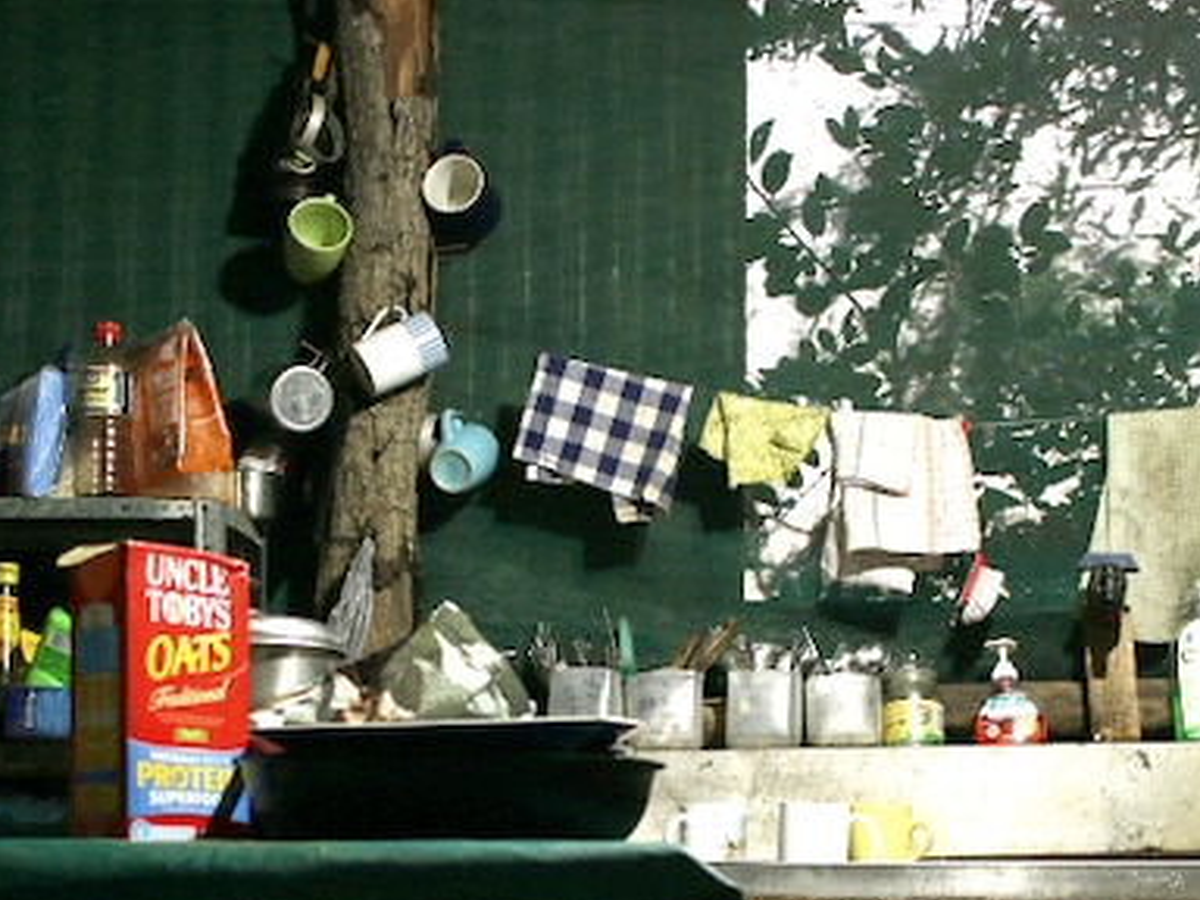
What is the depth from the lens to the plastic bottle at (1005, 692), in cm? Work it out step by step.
Edges: (1009, 637), (1009, 746)
Real size across the view ≈ 20.8 cm
Apparent size = 746 − 637 = 109 px
Focal length ≈ 2120 px
Depth = focal length × real size ÷ apparent size = 2120 × 20.8 ÷ 109 = 404.6 cm
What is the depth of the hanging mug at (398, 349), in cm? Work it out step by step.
Edges: (355, 373), (441, 330)
Real size across the view ≈ 19.2 cm
Apparent size = √((441 − 355)² + (373 − 330)²) = 96 px
Depth = focal length × real size ÷ apparent size = 2120 × 19.2 ÷ 96 = 424.0 cm
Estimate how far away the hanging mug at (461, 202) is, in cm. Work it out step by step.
Edges: (453, 141), (453, 251)
Real size across the view ≈ 22.2 cm
Apparent size = 251 − 141 = 110 px
Depth = focal length × real size ÷ apparent size = 2120 × 22.2 ÷ 110 = 427.9 cm
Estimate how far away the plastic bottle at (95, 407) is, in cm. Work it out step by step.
Edges: (103, 319), (93, 496)
Real size across the view ≈ 33.1 cm
Apparent size = √((103 − 93)² + (496 − 319)²) = 177 px
Depth = focal length × real size ÷ apparent size = 2120 × 33.1 ÷ 177 = 396.5 cm
